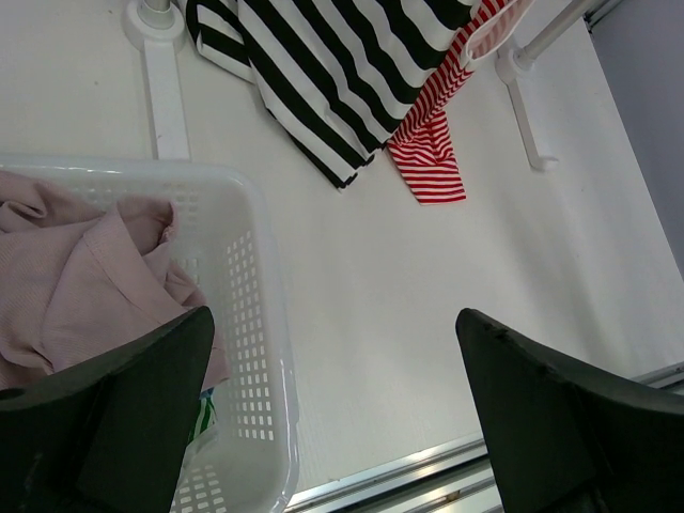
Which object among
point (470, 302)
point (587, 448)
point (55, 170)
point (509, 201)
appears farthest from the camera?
point (509, 201)

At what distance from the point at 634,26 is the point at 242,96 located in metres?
0.815

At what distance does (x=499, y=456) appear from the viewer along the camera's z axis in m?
0.109

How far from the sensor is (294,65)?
1.453ft

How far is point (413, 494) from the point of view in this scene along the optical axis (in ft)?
1.402

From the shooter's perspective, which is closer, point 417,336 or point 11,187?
point 11,187

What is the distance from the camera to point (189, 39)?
46.6cm

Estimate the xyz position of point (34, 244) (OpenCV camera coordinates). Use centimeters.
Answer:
(-18.8, -1.0, 25.0)

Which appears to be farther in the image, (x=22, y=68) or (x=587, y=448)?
(x=22, y=68)

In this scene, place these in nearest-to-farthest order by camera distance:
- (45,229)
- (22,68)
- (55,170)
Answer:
(45,229), (55,170), (22,68)

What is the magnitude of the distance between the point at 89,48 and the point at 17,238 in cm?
27.4

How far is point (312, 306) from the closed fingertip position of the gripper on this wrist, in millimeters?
294

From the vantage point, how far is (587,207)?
662mm

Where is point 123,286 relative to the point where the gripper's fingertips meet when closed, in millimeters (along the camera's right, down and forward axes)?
(-140, -2, 118)

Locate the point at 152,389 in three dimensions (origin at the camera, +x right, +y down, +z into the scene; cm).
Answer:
(-4.5, 3.1, 9.8)

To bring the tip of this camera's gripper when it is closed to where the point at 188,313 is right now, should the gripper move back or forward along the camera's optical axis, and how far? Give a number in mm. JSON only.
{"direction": "back", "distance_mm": 20}

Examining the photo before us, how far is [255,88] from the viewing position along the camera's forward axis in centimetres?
48.5

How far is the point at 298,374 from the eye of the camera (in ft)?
1.357

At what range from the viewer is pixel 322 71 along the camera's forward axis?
43.9cm

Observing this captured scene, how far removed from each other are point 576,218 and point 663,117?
347 mm

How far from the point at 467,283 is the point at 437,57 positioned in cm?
27.9

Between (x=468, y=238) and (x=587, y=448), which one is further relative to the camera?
(x=468, y=238)

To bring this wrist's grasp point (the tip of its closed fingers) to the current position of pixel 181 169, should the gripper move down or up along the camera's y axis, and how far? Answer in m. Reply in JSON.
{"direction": "up", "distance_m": 0.089}

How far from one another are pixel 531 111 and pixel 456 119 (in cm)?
13.6

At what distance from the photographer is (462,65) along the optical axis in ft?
1.162

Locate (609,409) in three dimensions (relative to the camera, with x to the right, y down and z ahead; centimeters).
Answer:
(4.2, 2.4, 6.5)

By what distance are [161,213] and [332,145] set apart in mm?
216
